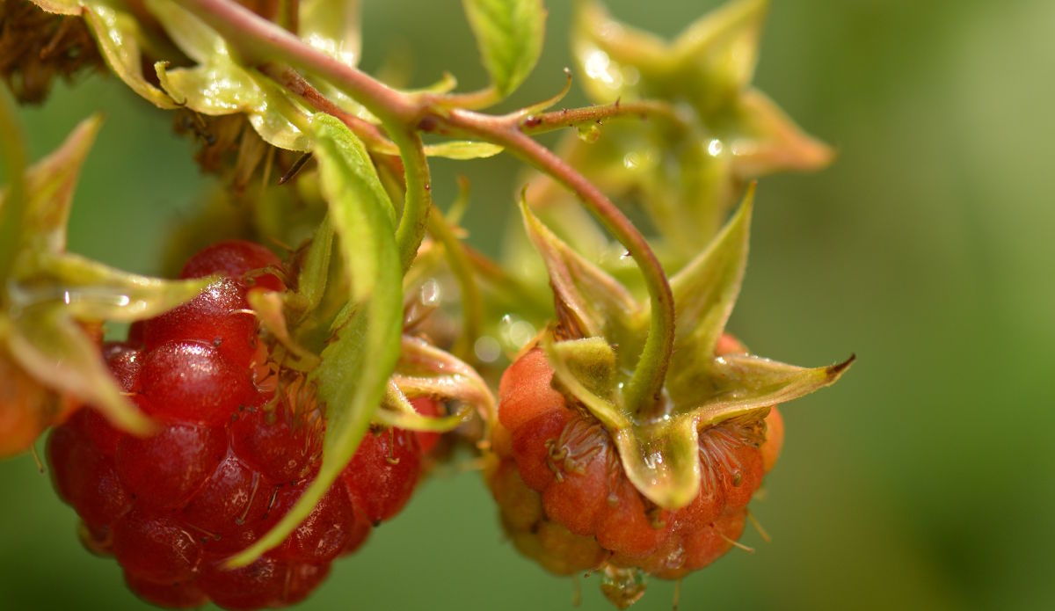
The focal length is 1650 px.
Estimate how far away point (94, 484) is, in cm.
8.5
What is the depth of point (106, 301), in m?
0.075
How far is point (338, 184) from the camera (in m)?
0.073
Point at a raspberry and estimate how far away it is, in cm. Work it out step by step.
Location: (598, 494)
Opposite edges: (499, 462), (745, 509)
Span in pixels = √((745 - 499)² + (509 - 462)²) = 250 px
Actual span ≈ 1.3 cm
Distance = focal length × actual span / span in pixels = 1650 × 1.3 / 250 = 8.6 cm
